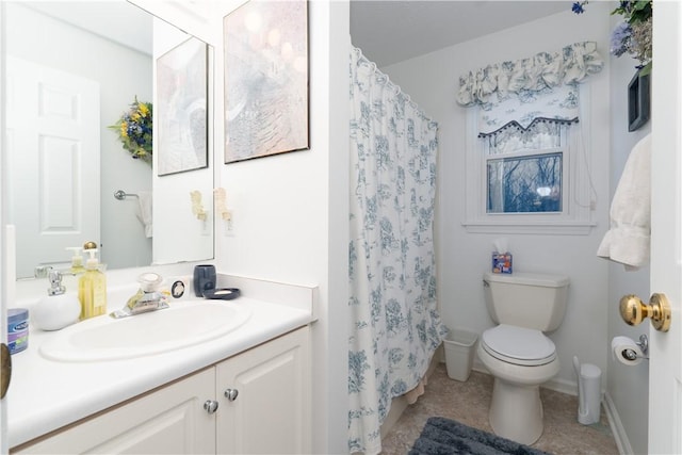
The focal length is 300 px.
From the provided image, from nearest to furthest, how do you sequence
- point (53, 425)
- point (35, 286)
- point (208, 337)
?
1. point (53, 425)
2. point (208, 337)
3. point (35, 286)

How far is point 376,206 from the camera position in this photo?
4.80 ft

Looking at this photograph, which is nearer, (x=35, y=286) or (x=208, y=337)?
(x=208, y=337)

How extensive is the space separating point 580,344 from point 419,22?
2405 mm

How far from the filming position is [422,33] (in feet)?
7.29

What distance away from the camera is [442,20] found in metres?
2.09

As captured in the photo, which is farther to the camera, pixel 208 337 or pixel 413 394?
pixel 413 394

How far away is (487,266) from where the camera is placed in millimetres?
2256

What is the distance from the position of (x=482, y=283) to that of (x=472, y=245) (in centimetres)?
29

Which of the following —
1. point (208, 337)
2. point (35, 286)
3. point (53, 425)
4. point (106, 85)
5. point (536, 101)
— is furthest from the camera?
point (536, 101)

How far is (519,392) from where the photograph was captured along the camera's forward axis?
1.59 metres

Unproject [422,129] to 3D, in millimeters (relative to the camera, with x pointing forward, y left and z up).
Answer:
(2098, -561, 675)

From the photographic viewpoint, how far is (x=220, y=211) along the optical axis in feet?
4.40

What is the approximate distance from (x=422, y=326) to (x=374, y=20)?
6.89 feet

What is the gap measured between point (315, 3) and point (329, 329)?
3.78 feet

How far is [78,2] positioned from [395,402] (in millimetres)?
2225

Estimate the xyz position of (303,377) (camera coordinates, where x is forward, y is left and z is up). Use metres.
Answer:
(1.03, 0.13, -0.51)

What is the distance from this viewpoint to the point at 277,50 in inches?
45.8

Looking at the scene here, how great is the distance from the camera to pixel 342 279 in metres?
1.13

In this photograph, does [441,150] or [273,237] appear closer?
[273,237]

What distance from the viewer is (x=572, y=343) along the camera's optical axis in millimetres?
2004

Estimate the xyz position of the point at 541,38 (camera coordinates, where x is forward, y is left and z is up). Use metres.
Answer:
(2.06, -1.36, 1.28)

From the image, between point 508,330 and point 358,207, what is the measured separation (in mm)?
1297
